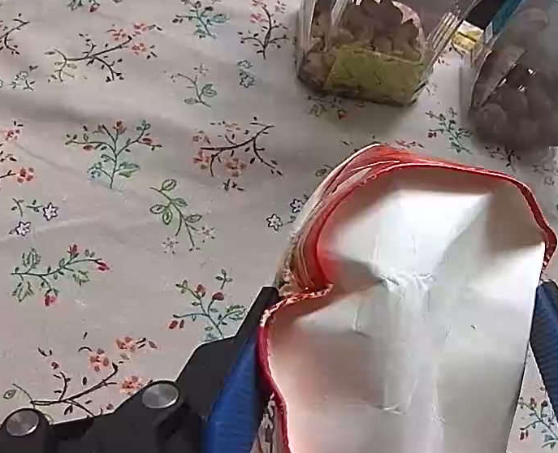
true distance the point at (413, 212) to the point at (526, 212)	0.030 meters.
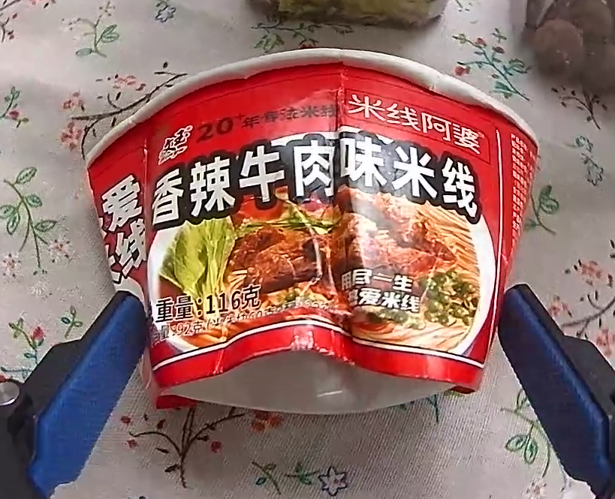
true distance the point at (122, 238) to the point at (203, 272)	0.039 meters.
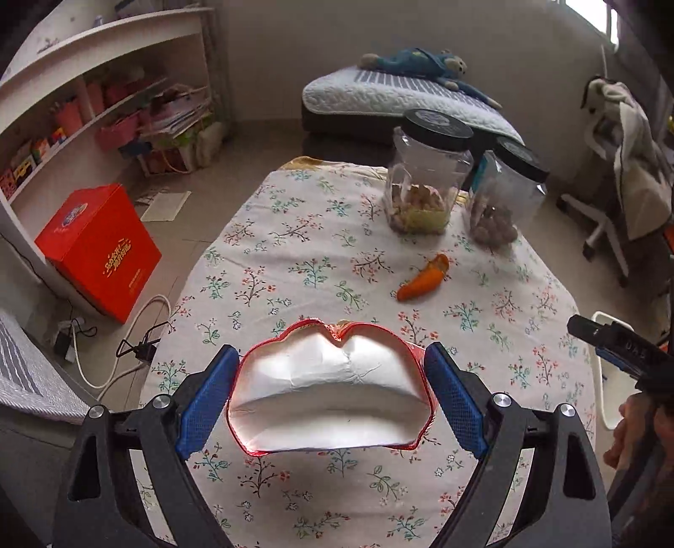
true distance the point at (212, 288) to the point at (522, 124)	1.406 meters.
